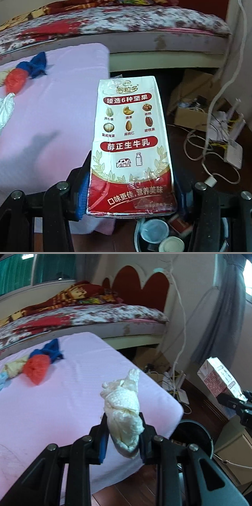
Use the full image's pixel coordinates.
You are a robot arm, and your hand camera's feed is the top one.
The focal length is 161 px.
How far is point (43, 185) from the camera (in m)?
0.192
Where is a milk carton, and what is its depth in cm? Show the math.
Location: (131, 142)
Endpoints: (92, 149), (168, 145)
Size in pixels = sqrt((168 - 92)^2 + (149 - 145)^2) = 76 px
True size ≈ 4.8 cm
Distance = focal length * true size / size in pixels = 161 * 4.8 / 76 = 10.2 cm
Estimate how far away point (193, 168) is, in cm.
66.7
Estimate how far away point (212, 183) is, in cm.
53.4
